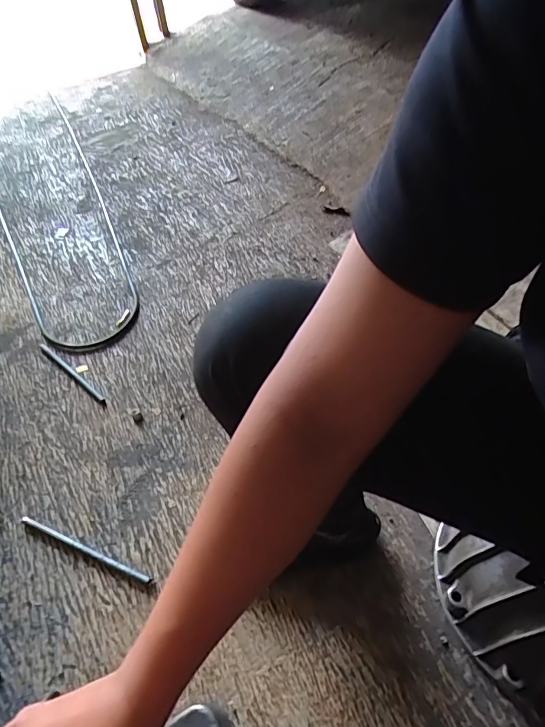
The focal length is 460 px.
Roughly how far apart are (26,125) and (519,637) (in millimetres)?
2538

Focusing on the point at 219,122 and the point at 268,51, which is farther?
the point at 268,51

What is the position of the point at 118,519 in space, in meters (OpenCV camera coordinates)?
(-0.254, 0.256, 0.755)

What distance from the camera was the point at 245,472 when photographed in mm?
284

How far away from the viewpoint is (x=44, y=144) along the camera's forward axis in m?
1.869

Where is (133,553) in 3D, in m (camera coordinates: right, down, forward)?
(-0.217, 0.296, 0.714)

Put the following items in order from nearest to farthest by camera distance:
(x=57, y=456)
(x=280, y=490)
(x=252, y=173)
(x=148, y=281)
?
1. (x=280, y=490)
2. (x=57, y=456)
3. (x=148, y=281)
4. (x=252, y=173)

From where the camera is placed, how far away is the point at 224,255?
1.187m

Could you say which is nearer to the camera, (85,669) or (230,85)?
(85,669)

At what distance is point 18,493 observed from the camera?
2.620ft

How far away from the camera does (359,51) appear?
1746 mm

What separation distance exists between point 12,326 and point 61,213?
1.708ft

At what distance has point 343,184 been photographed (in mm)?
1329

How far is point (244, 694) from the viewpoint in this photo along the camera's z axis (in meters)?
0.584

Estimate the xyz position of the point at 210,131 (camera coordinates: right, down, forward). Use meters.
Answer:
(-0.230, -0.855, 1.691)

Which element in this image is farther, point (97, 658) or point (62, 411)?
point (62, 411)

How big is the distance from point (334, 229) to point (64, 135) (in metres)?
1.376

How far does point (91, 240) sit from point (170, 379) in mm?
612

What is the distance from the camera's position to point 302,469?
286 mm

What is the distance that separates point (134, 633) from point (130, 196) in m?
1.242

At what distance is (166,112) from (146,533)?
1762mm

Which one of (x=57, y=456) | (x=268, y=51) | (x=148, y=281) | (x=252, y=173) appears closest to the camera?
(x=57, y=456)

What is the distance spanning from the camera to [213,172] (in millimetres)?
1483
